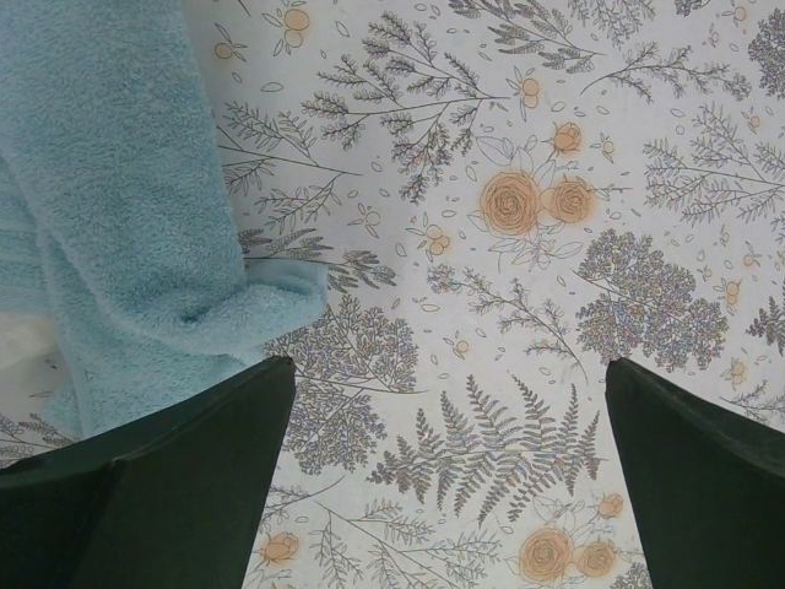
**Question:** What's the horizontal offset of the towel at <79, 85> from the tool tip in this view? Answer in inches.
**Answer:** left by 5.6in

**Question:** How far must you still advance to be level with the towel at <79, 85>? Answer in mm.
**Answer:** 108mm

